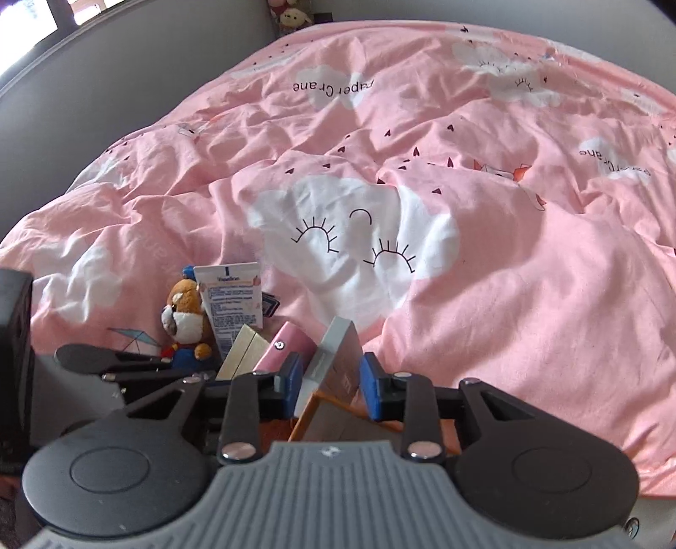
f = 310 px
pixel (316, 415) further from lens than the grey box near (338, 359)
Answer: no
